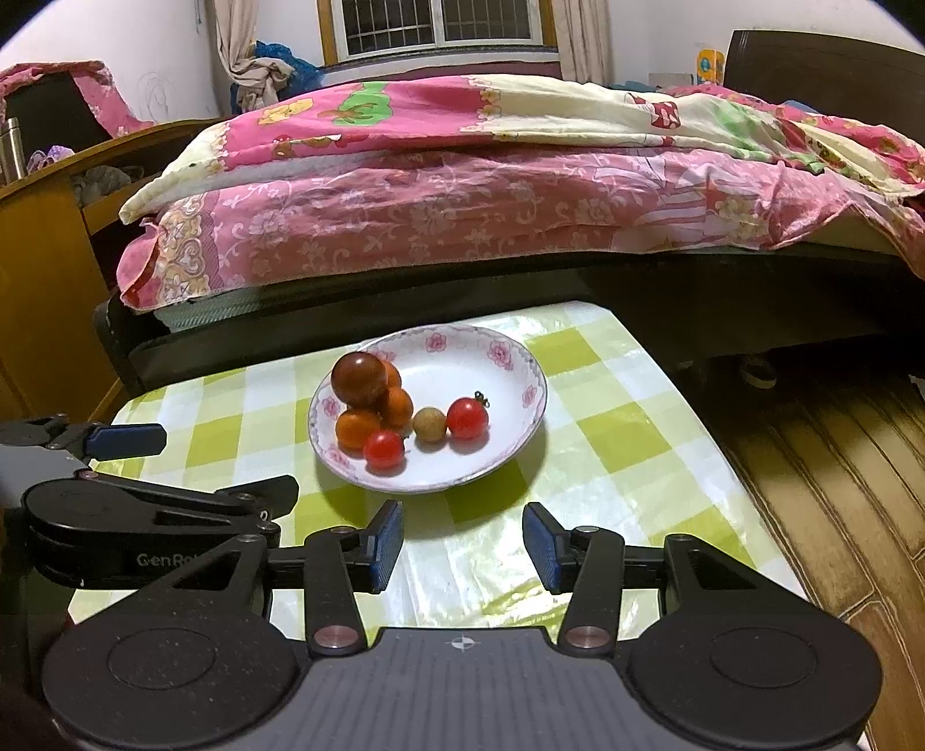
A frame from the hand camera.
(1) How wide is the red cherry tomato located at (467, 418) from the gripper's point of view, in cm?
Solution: 2.9 cm
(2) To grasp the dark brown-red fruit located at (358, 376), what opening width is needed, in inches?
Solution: 1.6 in
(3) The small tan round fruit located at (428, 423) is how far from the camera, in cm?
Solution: 30.5 cm
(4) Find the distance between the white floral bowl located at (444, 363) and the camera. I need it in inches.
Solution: 14.7 in
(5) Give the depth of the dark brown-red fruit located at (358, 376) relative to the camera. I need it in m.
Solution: 0.295 m
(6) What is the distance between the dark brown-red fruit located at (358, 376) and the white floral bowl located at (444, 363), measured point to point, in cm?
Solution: 9.9 cm
